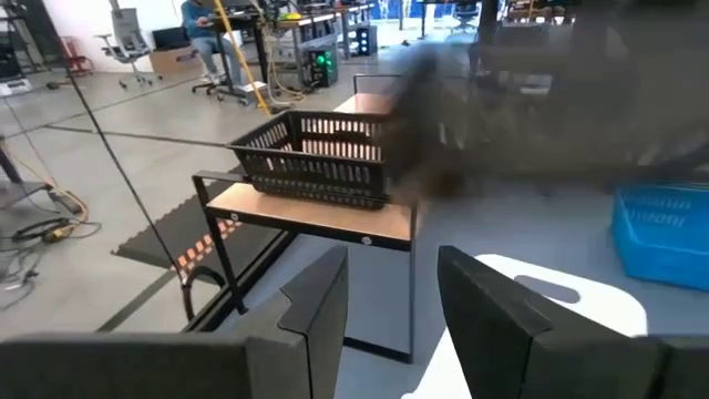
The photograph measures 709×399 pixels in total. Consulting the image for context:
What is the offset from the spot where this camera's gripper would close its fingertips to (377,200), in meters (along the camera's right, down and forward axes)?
(0.006, -0.022, 0.178)

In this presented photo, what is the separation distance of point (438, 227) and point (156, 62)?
20.425ft

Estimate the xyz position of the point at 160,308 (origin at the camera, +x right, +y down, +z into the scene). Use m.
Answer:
(-0.894, 0.477, 1.612)

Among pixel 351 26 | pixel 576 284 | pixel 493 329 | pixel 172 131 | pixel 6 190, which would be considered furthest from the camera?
pixel 351 26

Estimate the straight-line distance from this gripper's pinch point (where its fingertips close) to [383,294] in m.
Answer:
0.336

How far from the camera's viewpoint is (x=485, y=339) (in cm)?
7.2

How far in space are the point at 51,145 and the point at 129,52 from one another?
7.549ft

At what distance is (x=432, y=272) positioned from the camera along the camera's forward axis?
18.12 inches

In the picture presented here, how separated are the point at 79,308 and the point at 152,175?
147.4 cm

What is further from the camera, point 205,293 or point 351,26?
point 351,26

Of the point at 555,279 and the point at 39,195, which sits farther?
the point at 39,195

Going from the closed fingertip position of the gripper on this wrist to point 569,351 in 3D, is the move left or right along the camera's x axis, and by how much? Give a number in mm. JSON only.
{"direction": "right", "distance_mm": 18}

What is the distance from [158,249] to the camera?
79.16 inches

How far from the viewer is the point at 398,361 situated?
0.353 meters

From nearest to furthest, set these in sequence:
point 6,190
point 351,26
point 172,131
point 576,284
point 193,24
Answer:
point 576,284
point 6,190
point 172,131
point 193,24
point 351,26

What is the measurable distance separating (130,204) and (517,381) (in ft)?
9.681

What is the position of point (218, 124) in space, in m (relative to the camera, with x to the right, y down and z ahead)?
(-1.518, -0.859, 3.910)

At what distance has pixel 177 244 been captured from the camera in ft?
6.661

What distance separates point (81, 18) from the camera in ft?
16.482

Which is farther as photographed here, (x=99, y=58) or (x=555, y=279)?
(x=99, y=58)

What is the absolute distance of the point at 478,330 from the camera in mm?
76

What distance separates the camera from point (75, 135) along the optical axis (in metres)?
3.871

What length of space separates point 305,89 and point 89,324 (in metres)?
3.767

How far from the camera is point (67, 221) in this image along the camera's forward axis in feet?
7.642

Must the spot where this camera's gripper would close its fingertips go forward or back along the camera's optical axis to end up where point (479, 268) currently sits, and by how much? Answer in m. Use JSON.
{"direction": "back", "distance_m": 0.023}

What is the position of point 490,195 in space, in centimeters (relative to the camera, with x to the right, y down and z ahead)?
(22.5, -1.3, 60.9)

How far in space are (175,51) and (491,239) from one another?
6.302 meters
